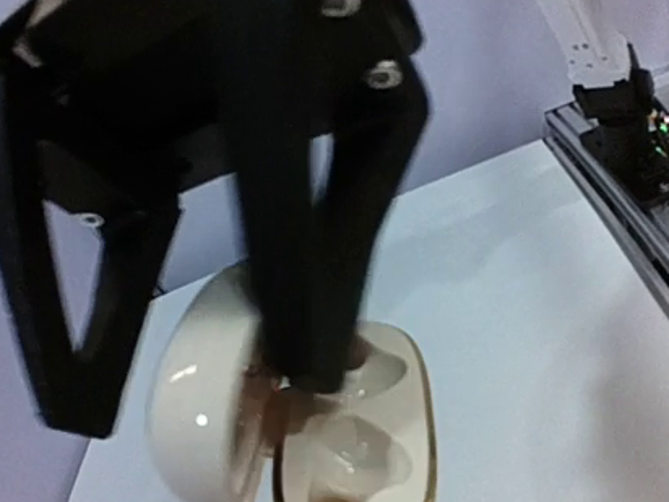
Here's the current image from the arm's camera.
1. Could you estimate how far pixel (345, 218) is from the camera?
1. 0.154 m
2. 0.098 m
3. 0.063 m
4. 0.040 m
2
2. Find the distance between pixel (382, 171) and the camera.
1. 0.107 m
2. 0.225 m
1
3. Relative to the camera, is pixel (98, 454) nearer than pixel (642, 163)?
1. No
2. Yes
1
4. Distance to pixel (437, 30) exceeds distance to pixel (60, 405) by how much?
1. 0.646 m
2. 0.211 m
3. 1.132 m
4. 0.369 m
1
